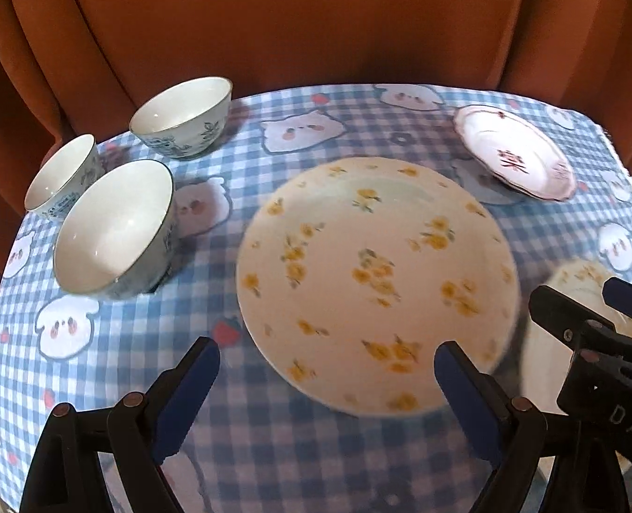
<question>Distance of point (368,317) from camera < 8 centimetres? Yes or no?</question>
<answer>No</answer>
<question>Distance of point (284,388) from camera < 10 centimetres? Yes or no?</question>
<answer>No</answer>
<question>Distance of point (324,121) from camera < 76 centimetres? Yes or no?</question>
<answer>Yes</answer>
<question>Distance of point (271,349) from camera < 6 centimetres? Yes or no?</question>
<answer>No</answer>
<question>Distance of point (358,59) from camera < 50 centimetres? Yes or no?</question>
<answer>Yes</answer>
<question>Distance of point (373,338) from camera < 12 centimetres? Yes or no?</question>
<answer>No</answer>
